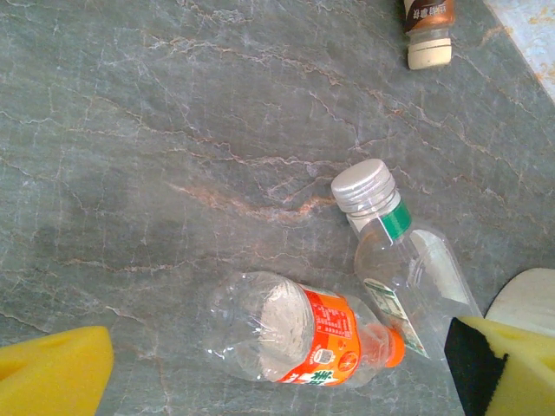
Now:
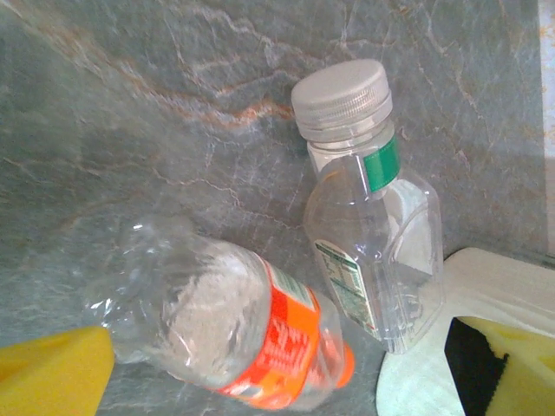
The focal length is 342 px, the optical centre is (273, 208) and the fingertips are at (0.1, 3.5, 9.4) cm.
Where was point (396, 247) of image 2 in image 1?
[418, 275]
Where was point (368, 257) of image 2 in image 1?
[398, 286]
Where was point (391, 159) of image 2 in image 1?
[403, 216]
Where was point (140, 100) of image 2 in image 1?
[243, 216]
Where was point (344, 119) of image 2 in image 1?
[365, 196]
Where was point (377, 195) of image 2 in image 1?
[397, 242]
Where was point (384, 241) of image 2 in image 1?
[407, 272]
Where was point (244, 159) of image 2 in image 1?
[307, 236]
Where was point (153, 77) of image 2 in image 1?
[248, 202]
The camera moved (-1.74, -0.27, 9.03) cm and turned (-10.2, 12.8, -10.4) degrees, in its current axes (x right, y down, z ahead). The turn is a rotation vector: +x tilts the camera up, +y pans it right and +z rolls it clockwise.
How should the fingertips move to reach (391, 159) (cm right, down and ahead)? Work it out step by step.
Same point in image 1: (403, 216)
Lens distortion: small
With the camera's turn undone = (403, 216) rotated by (10.2, -12.8, 10.4) degrees = (324, 172)
Disparity in x = 324 − 391 = -67 px
Pixels from centre = 324 − 273 = 51 px
Depth = (focal length × move right − pixels from centre × move ahead) ÷ disparity = (342 × (-1.74) − 51 × 9.03) ÷ (-67) = (-595.08 − 460.53) ÷ (-67) = -1055.61 ÷ (-67) = 15.8 cm
Right of the camera = (x − centre x) × depth ÷ focal length = (391 − 273) × 15.8 ÷ 342 = 5.5 cm
Down from the camera = (y − centre y) × depth ÷ focal length = (159 − 208) × 15.8 ÷ 342 = -2.3 cm
Offset = (right, down, depth) − fingertips = (5.5, -2.3, 15.8) − (0.1, 3.5, 9.4) = (5.4, -5.8, 6.4) cm
Would the fingertips close on that exact spot? no
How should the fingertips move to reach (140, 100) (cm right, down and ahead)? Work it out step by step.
Same point in image 1: (243, 216)
Lens distortion: small
With the camera's turn undone = (243, 216) rotated by (10.2, -12.8, 10.4) degrees = (167, 141)
Disparity in y = 141 − 100 = 41 px
Pixels from centre = 141 − 208 = -67 px
Depth = (focal length × move down − pixels from centre × move ahead) ÷ disparity = (342 × (-0.27) − (-67) × 9.03) ÷ 41 = (-92.34 − (-605.01)) ÷ 41 = 512.67 ÷ 41 = 12.5 cm
Right of the camera = (x − centre x) × depth ÷ focal length = (140 − 273) × 12.5 ÷ 342 = -4.9 cm
Down from the camera = (y − centre y) × depth ÷ focal length = (100 − 208) × 12.5 ÷ 342 = -3.9 cm
Offset = (right, down, depth) − fingertips = (-4.9, -3.9, 12.5) − (0.1, 3.5, 9.4) = (-5.0, -7.4, 3.1) cm
Would the fingertips close on that exact spot? no
